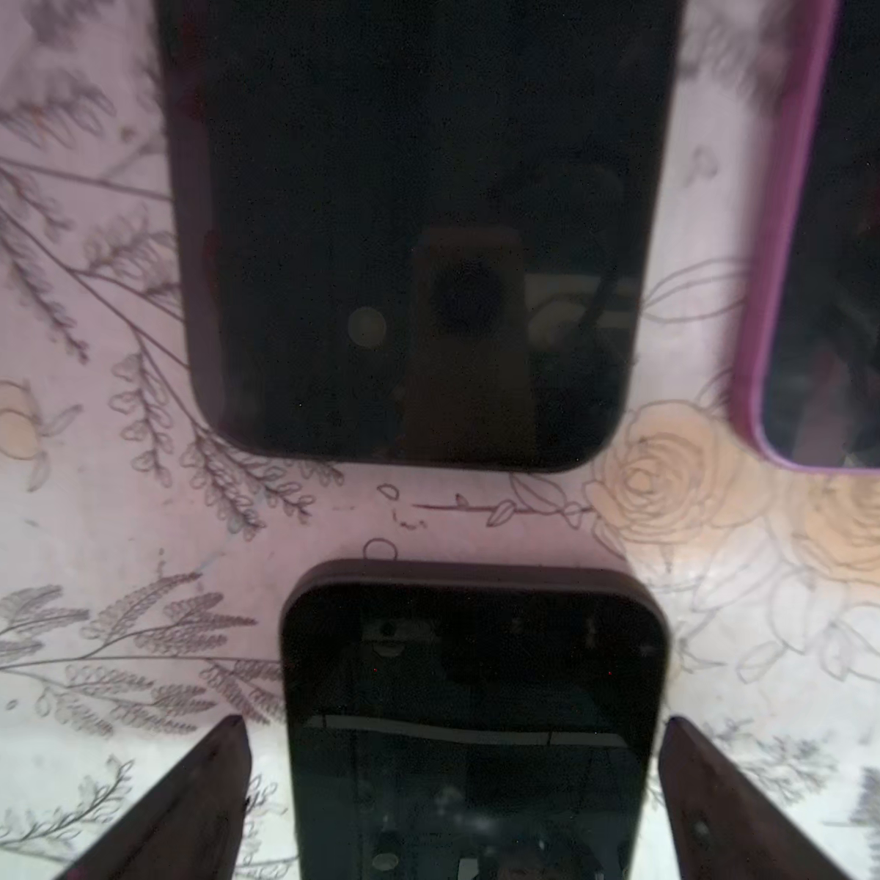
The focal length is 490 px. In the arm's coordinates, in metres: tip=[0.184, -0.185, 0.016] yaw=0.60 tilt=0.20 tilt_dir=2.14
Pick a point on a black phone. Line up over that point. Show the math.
Black phone: at (474, 724)
Where the gripper would land: (452, 736)
Offset right in the picture ≈ 0.004 m
Offset up in the picture ≈ 0.003 m
Picture right, in the arm's axes = (cos(yaw), sin(yaw)) = (cos(0.60), sin(0.60)) = (0.825, 0.565)
Picture up, in the arm's axes = (-sin(yaw), cos(yaw)) = (-0.565, 0.825)
Move = offset right · picture right + offset up · picture up = 0.004 · (0.825, 0.565) + 0.003 · (-0.565, 0.825) = (0.002, 0.005) m
Target = tip + move = (0.184, -0.185) + (0.002, 0.005) = (0.186, -0.180) m
Distance to move = √(0.002² + 0.005²) = 0.005 m
Lined up before moving (within 0.02 m)? 0.005 < 0.02, so yes
